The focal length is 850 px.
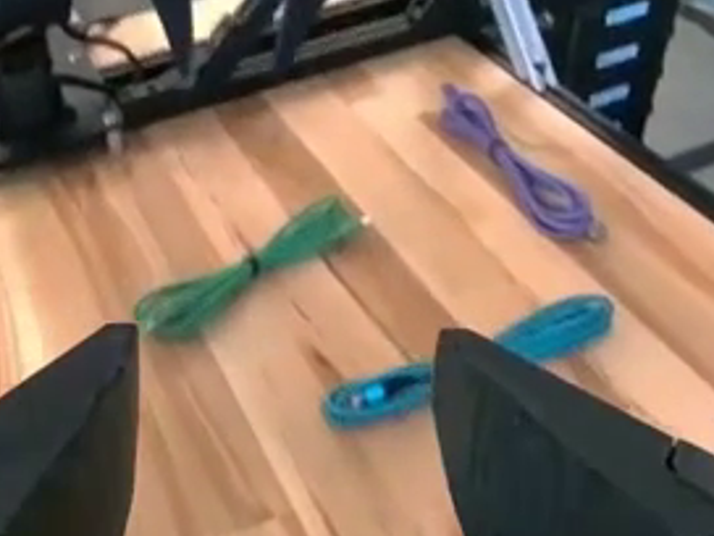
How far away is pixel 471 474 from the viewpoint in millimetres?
97

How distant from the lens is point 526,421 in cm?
8.5

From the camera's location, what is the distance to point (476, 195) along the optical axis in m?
0.58

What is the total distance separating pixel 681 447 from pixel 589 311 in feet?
1.37

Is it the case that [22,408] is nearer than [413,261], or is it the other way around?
[22,408]

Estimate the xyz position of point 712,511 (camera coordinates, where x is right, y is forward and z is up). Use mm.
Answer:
(26, 69, -18)

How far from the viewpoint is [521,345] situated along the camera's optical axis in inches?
18.48

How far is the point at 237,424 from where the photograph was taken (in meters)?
0.44

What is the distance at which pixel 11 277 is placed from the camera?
1.701ft

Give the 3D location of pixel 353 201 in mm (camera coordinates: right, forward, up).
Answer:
(-5, 578, 45)

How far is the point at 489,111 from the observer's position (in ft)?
2.10

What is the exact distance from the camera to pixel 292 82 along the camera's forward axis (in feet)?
2.27

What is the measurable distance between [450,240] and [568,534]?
47.3cm

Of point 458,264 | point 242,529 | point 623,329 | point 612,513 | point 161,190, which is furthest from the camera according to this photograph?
point 161,190

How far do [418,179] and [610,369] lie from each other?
188mm

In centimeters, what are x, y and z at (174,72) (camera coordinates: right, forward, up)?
(-14.5, 65.6, 15.5)

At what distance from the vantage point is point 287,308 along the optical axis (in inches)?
19.79

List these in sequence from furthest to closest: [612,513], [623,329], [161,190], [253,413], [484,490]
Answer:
[161,190] > [623,329] > [253,413] > [484,490] > [612,513]

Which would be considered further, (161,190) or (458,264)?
(161,190)

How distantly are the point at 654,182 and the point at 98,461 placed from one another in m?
0.56

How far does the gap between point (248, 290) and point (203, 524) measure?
157mm

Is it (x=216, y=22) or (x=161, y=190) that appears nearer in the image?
(x=161, y=190)

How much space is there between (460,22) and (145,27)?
0.27 m
